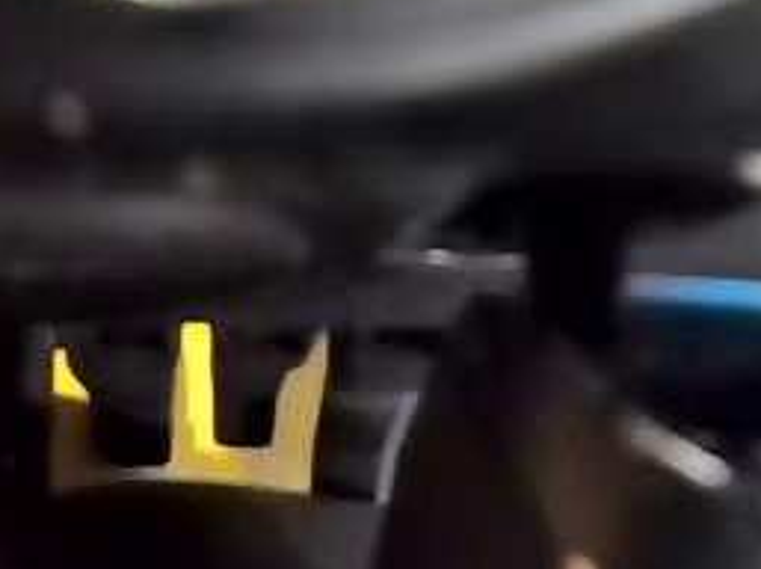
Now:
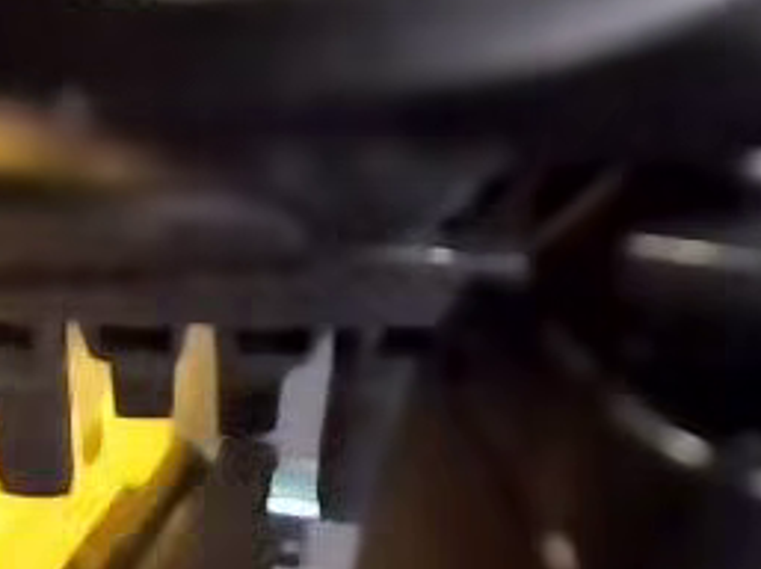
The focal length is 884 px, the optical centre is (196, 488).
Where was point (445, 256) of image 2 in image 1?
on the gripper
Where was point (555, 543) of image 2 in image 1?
on the gripper
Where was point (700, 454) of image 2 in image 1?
on the gripper
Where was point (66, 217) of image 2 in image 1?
on the gripper
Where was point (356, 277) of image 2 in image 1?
on the gripper
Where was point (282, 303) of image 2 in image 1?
on the gripper
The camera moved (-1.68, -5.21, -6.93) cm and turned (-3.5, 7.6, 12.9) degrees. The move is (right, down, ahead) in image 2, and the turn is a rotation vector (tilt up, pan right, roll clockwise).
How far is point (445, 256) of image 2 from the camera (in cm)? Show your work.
Match in image 1: it moves with the camera, so can't triangulate
Depth by eye ≈ 5.9 cm
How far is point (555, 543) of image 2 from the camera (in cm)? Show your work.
Match in image 1: it moves with the camera, so can't triangulate
Depth by eye ≈ 4.8 cm
